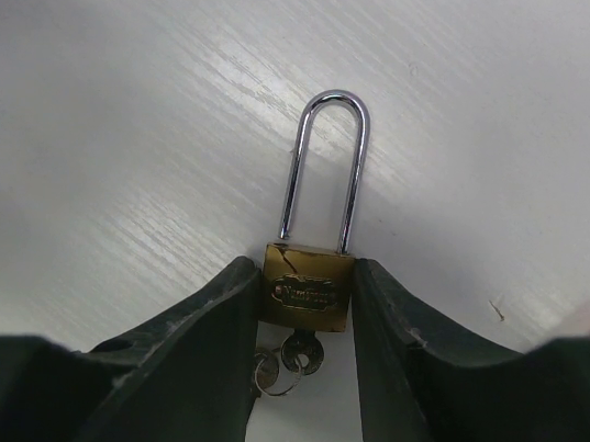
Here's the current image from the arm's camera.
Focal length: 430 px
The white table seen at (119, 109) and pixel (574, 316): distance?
About 175 mm
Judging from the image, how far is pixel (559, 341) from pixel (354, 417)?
About 136 mm
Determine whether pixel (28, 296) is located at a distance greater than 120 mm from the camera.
Yes
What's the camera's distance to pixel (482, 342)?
About 76 mm
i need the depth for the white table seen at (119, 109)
About 150 mm
